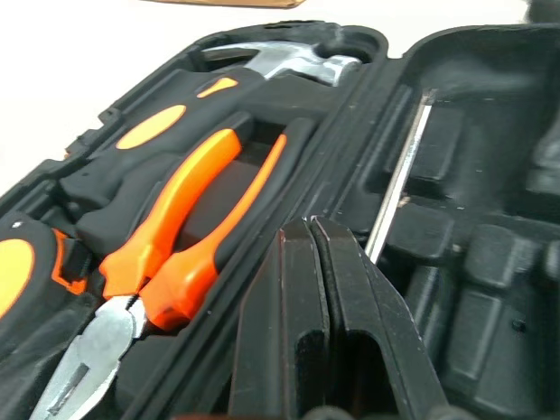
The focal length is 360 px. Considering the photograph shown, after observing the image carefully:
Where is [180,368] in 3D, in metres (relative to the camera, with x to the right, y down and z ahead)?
(-0.026, 0.041, 0.091)

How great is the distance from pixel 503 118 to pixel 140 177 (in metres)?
0.15

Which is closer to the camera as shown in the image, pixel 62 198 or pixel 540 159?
pixel 540 159

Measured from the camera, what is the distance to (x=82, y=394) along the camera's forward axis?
98mm

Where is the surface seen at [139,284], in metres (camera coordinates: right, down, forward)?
(-0.046, 0.024, 0.116)

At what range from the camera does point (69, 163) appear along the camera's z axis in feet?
0.56

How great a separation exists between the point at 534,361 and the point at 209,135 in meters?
0.14

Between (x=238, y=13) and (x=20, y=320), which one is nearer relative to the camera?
(x=20, y=320)

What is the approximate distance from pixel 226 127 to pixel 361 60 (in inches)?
3.24

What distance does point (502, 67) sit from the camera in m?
0.16

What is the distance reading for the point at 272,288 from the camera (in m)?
0.07

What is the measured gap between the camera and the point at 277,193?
0.408 feet

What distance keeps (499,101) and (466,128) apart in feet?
0.08

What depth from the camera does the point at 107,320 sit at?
111mm

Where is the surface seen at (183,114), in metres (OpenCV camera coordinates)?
(-0.045, -0.045, 0.168)

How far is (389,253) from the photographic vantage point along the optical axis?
107 mm

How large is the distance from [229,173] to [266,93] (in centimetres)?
4.7

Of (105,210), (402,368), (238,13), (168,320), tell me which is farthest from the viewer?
(238,13)

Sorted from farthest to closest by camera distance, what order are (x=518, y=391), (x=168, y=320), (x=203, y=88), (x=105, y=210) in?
1. (x=203, y=88)
2. (x=105, y=210)
3. (x=168, y=320)
4. (x=518, y=391)

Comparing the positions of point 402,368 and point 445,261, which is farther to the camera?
point 445,261

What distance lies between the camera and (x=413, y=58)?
16.0cm

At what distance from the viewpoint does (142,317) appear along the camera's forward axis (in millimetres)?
110

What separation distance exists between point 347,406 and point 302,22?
0.20 metres
